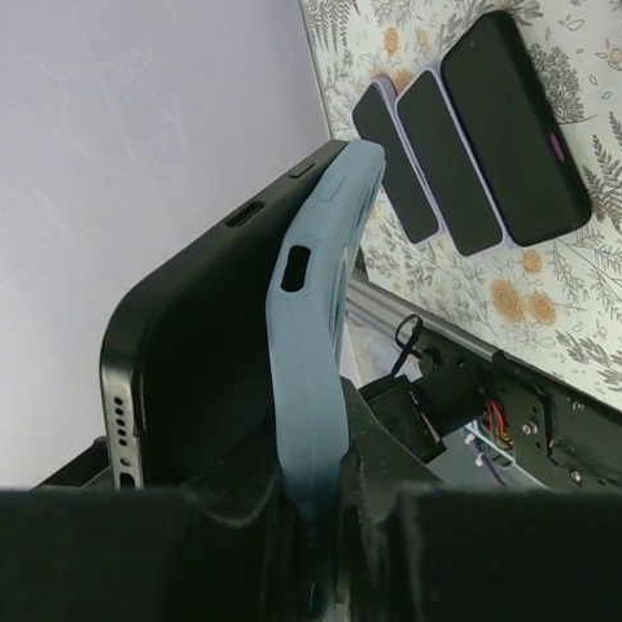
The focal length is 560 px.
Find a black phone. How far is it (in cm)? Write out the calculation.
Position in the image: (433, 135)
Endpoints: (411, 84), (483, 249)
Size in the image = sqrt((483 - 411)^2 + (249 - 84)^2) = 180 px
True size ≈ 14.5 cm
Distance = focal length * true size / size in the image = 560 * 14.5 / 180 = 45.1 cm
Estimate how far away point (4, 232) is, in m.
0.62
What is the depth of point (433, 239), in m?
0.52
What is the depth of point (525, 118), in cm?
36.0
